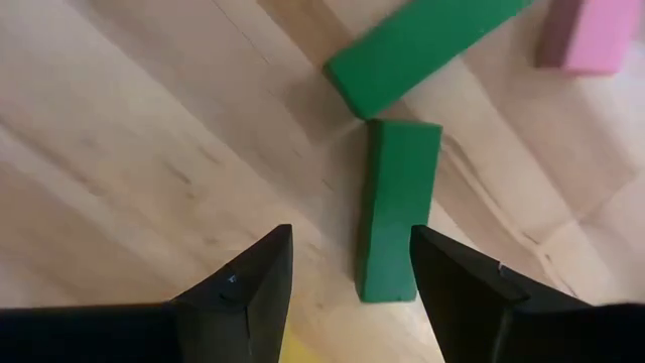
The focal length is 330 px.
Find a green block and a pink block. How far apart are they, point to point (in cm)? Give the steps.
Green block: pixel (391, 206), depth ≈ 13.6 cm
Pink block: pixel (596, 36), depth ≈ 13.5 cm
Offset across the image ≈ 11.0 cm
Depth offset = 13.6 − 13.5 = 0.1 cm
Straight-line distance = √(offset across the image² + depth offset²) = √(11.0² + 0.1²) = 11.0 cm
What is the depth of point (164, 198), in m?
0.131
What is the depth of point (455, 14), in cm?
12.0
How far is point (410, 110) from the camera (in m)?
0.140
